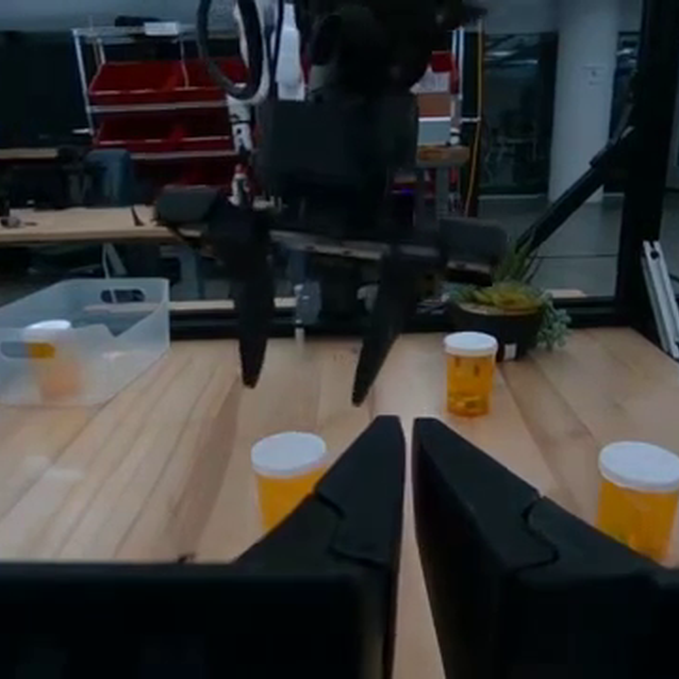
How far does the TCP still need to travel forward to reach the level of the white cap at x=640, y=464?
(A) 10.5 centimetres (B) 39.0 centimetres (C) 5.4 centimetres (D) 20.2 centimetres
(D)
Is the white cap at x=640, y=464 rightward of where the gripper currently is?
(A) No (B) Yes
(B)
